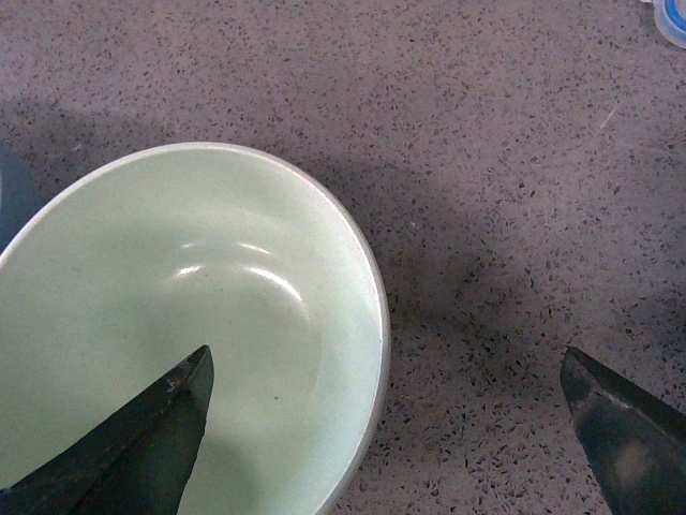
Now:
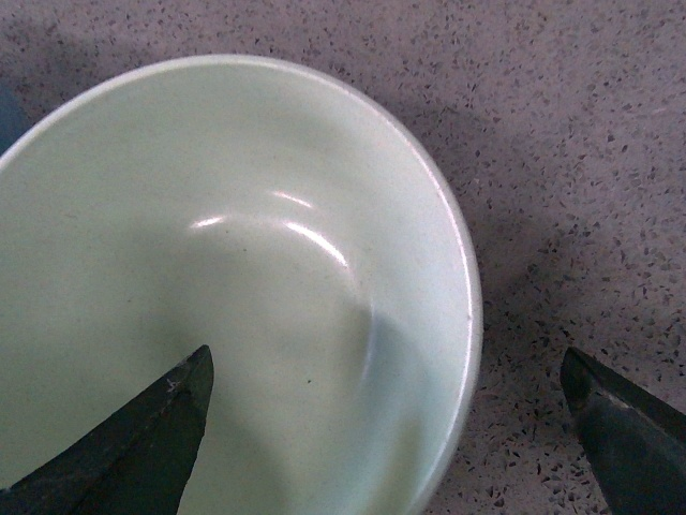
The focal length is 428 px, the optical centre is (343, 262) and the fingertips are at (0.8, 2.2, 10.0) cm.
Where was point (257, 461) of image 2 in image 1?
[233, 466]
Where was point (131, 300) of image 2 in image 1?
[126, 336]
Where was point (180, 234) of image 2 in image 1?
[167, 278]
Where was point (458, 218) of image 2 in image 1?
[372, 262]
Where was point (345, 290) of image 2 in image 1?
[304, 320]
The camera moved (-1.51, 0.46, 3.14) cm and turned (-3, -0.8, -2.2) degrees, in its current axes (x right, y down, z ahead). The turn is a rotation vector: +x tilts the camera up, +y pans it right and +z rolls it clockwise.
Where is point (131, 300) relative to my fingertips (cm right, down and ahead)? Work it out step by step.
Same point in image 1: (126, 336)
Lens distortion: small
Without the rotation = (126, 336) rotated by (3, 0.8, 2.2) degrees = (133, 305)
Parallax in y = 305 - 300 = 5 px, too small to triangulate
Depth ≈ 14.9 cm
Right of the camera = (x - centre x) · depth / focal length = (131 - 343) · 14.9 / 428 = -7.4 cm
Down from the camera = (y - centre y) · depth / focal length = (300 - 262) · 14.9 / 428 = 1.3 cm
Offset = (right, down, depth) - fingertips = (-7.4, 1.3, 14.9) - (0.8, 2.2, 10.0) = (-8.2, -0.9, 4.9) cm
If I closed now, would that point be between the fingertips? no
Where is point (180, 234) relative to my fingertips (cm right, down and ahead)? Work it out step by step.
Same point in image 1: (167, 278)
Lens distortion: small
Without the rotation = (167, 278) rotated by (3, 0.8, 2.2) degrees = (174, 249)
Parallax in y = 249 - 234 = 15 px
Pixels from centre = 249 - 262 = -13 px
Depth = (focal length · move down - pixels from centre · move ahead) / parallax = (428 · 0.46 - (-13) · 3.14) / 15 = (196.88 - (-40.82)) / 15 = 237.7 / 15 = 15.8 cm
Right of the camera = (x - centre x) · depth / focal length = (180 - 343) · 15.8 / 428 = -6.0 cm
Down from the camera = (y - centre y) · depth / focal length = (234 - 262) · 15.8 / 428 = -1.0 cm
Offset = (right, down, depth) - fingertips = (-6.0, -1.0, 15.8) - (0.8, 2.2, 10.0) = (-6.8, -3.2, 5.8) cm
If I closed now, would that point be between the fingertips? no
